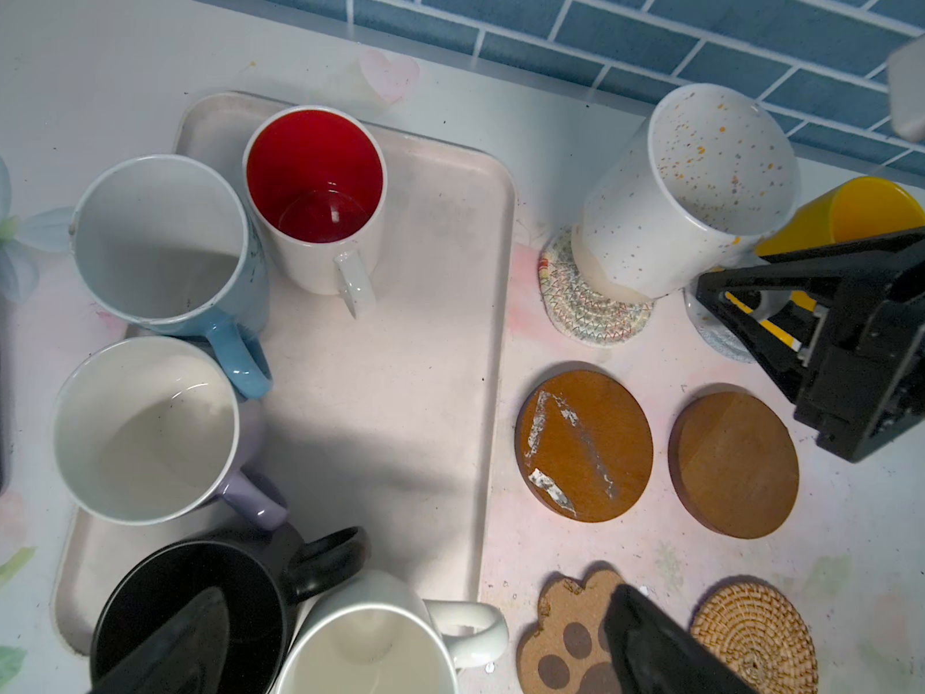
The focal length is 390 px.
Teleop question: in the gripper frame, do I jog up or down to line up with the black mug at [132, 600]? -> down
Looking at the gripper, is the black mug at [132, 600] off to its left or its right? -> left
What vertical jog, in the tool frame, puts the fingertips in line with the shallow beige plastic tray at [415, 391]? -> down by 2.2 in
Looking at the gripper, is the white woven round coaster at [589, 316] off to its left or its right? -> right
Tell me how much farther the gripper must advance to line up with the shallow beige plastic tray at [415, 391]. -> about 8.0 in
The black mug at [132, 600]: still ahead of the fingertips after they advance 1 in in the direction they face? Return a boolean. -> true
